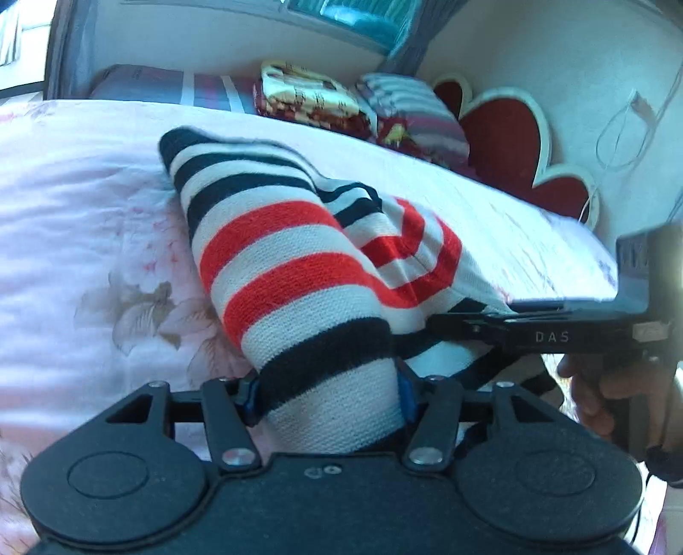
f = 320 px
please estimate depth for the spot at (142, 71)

103.5 cm.

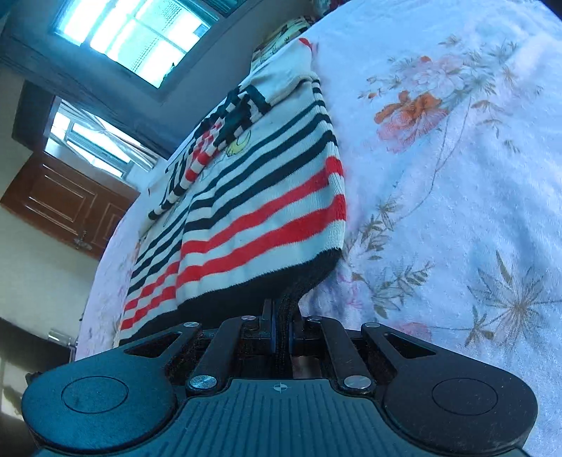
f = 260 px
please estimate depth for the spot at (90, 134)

301.6 cm.

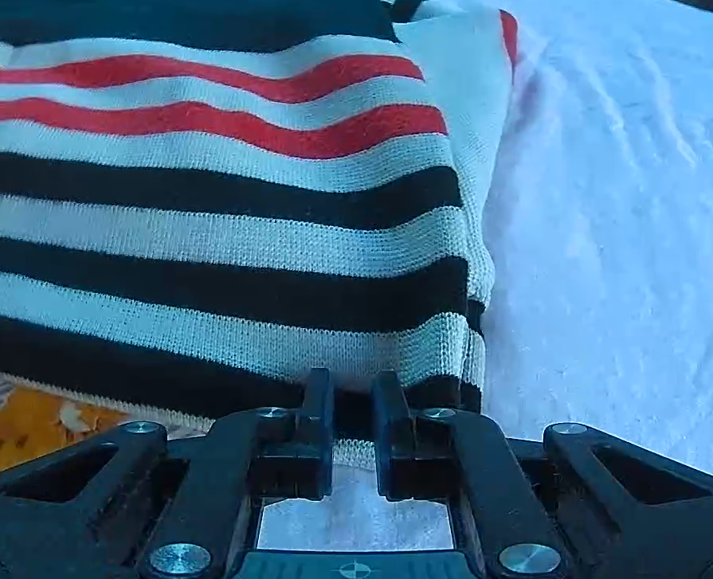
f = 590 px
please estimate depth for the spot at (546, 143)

26.1 cm.

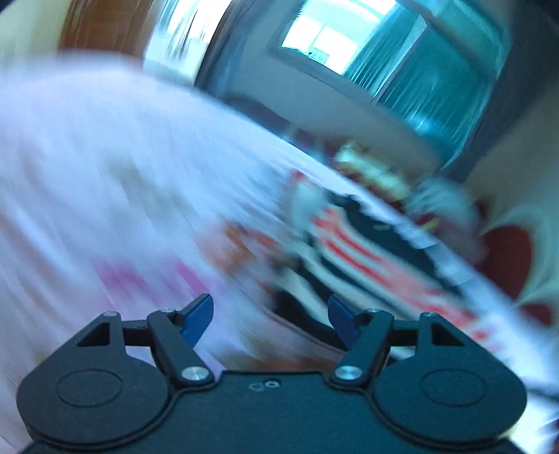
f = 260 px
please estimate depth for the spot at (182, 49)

257.8 cm.

